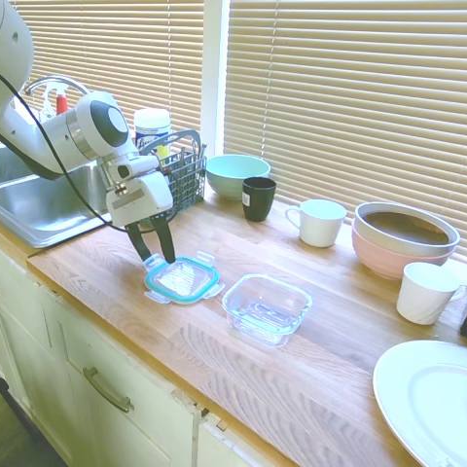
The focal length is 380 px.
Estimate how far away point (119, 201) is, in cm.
79.2
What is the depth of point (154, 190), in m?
0.679
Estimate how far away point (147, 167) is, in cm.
69.1
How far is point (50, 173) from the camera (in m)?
0.669
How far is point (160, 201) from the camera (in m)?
0.680
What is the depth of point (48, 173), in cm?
66.8
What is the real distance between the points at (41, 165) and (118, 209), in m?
0.195
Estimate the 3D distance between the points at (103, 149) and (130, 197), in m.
0.129
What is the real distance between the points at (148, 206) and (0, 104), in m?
0.296
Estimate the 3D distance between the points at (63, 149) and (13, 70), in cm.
19.9
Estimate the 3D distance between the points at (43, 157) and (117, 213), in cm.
21.3
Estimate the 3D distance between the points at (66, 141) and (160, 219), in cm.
21.4
